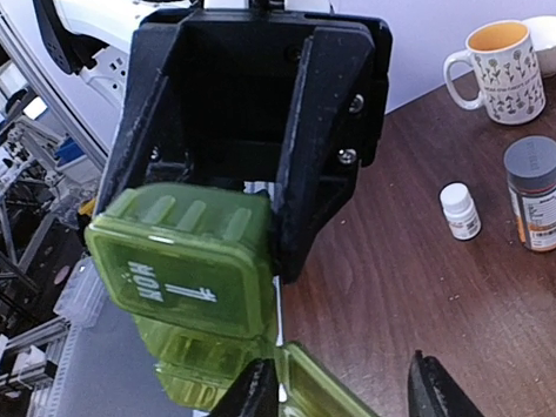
how much to nudge the hand left or right for the flowered mug located at (501,56)
right: 19.4cm
how far till the fingertips are even with the flowered mug located at (501,56)
~39.1cm
Quick one: in the hand's frame, is the flowered mug located at (501,56) up or down from the tool line, and how far?
up: 2.7cm
